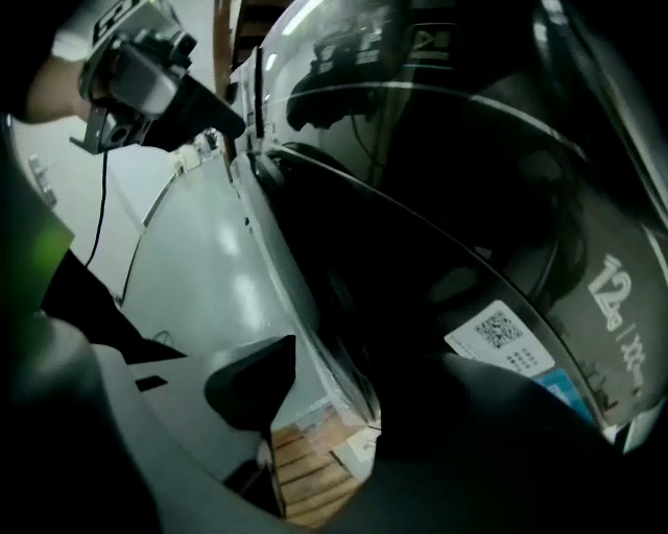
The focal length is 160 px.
Distance of point (x=194, y=199) from camera < 3 ft? -> No
What's the z-distance of point (x=209, y=218) from the camera? Tell me briefly. -> 4.0 ft or so.
how far between point (x=232, y=189) and point (x=232, y=311)
Tell me briefly. -> That's roughly 5.3 ft.
Based on this photo, what's the distance between point (x=197, y=260) and point (x=209, y=218)? Tell me briefly. -> Roughly 1.8 ft.
